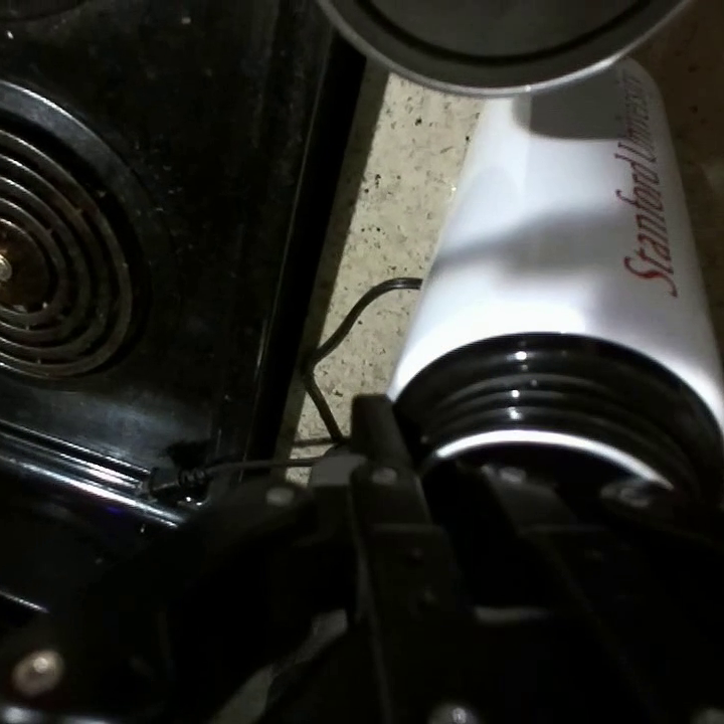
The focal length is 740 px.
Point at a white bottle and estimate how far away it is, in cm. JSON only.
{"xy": [560, 360], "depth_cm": 14.3}
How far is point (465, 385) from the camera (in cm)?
15.0
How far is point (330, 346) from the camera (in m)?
0.431
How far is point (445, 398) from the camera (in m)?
0.152
